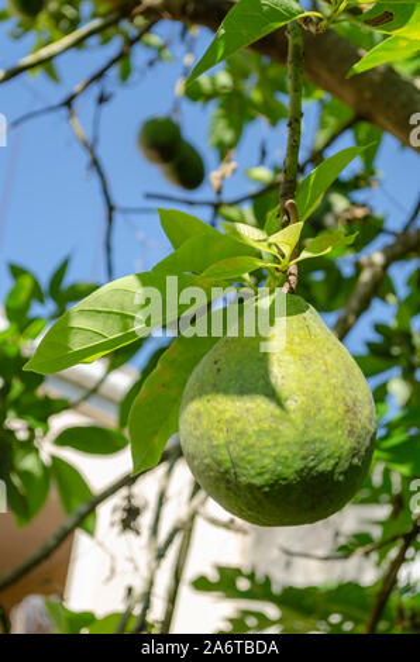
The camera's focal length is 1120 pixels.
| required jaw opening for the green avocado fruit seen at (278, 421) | 0.11 m |
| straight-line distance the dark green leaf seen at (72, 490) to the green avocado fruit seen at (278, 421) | 0.54 m |
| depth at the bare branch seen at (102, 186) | 1.10 m |
